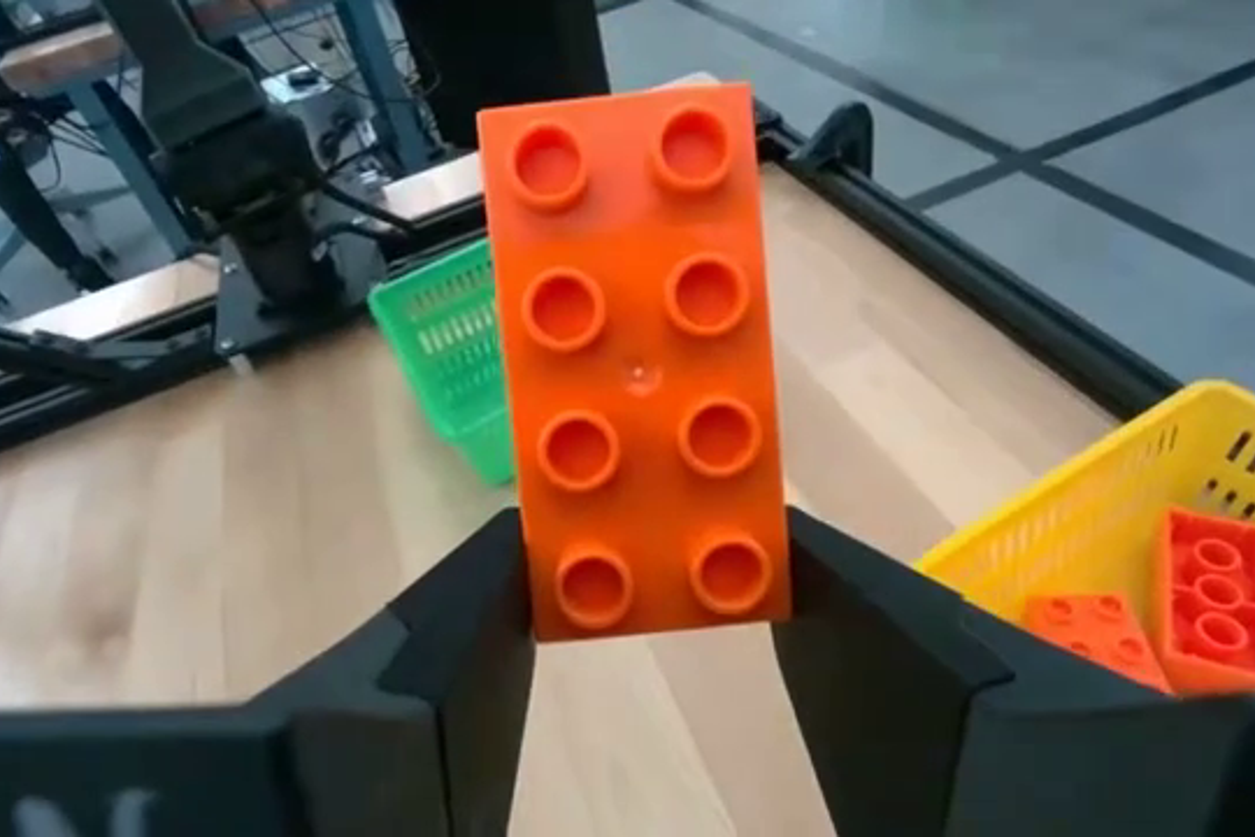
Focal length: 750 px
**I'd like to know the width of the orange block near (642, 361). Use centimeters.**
3.2 centimeters

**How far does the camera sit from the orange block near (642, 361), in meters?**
Close to 0.090 meters.

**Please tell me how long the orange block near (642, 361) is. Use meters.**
It's about 0.065 meters long.

